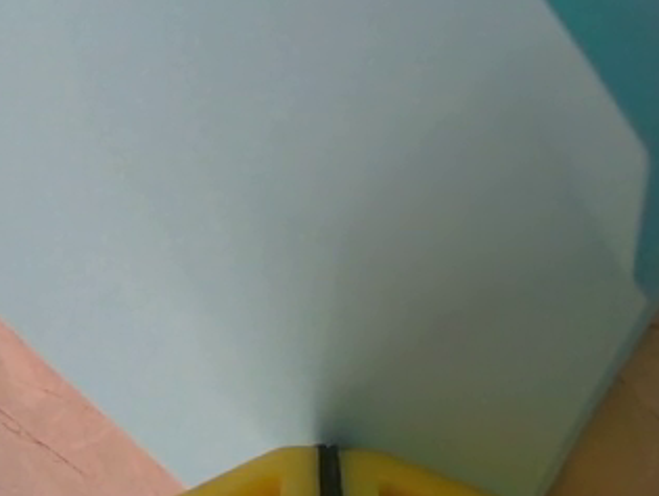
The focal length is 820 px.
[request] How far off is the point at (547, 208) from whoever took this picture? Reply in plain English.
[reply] The range from the camera to the point at (547, 208) is 6.2 centimeters.
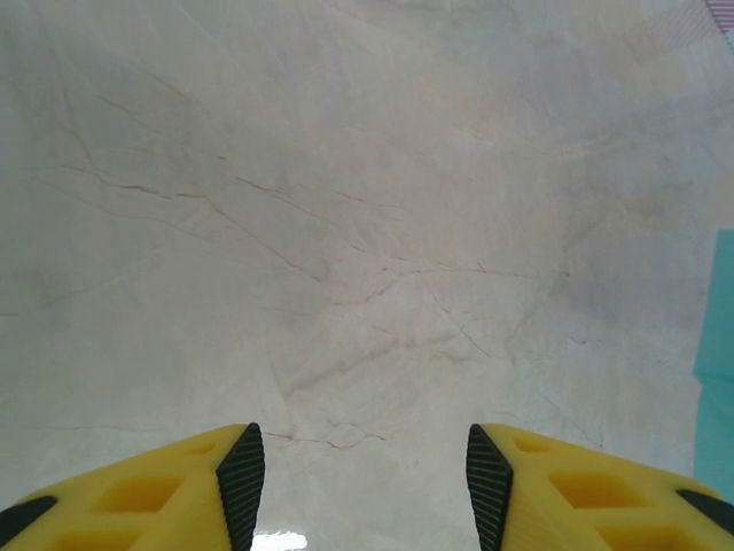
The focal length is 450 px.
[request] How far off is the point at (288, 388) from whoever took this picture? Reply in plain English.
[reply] The range from the camera to the point at (288, 388) is 18.8 centimeters.
